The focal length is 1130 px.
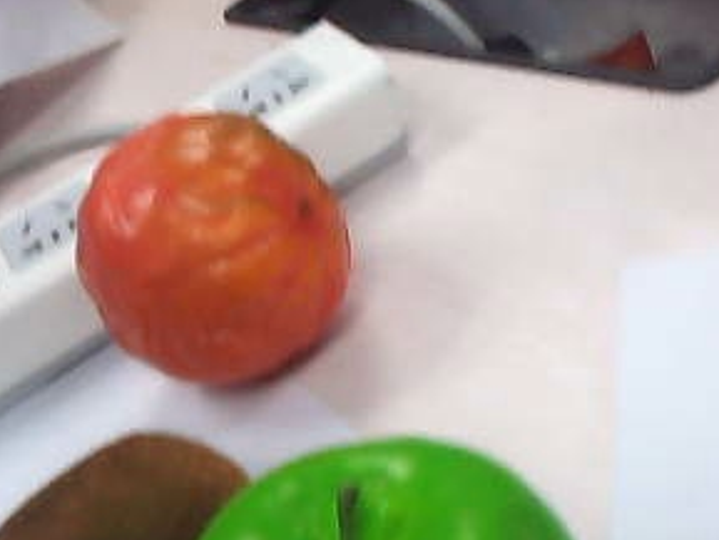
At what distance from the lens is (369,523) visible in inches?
7.53

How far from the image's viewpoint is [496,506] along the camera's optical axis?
188mm

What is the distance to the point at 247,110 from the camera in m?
0.391

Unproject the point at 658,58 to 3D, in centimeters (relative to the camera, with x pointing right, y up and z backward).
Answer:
(10.4, 7.3, -39.5)

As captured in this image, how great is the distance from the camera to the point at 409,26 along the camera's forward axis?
47.1 centimetres

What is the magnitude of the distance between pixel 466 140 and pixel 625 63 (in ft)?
0.205

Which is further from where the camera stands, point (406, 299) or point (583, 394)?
point (406, 299)

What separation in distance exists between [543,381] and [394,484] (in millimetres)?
108

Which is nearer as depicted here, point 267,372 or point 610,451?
point 610,451

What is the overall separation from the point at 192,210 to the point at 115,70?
27.5cm

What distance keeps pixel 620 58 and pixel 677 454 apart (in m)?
0.185

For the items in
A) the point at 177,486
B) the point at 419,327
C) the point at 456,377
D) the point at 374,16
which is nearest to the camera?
the point at 177,486

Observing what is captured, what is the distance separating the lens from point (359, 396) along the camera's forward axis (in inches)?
12.50

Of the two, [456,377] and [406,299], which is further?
[406,299]

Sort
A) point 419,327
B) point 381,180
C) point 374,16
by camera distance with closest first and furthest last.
point 419,327, point 381,180, point 374,16

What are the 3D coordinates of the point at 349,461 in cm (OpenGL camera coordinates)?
(-0.2, -3.5, -20.7)

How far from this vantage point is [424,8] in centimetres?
47.5

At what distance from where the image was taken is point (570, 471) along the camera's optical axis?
27.0cm

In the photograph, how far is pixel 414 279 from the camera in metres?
0.348

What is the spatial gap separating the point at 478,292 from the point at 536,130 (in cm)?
7.8

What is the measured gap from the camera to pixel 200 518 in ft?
0.770

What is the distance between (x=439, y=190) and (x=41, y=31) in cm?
25.1

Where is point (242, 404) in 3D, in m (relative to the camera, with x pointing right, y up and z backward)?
(-0.035, -0.040, -0.334)
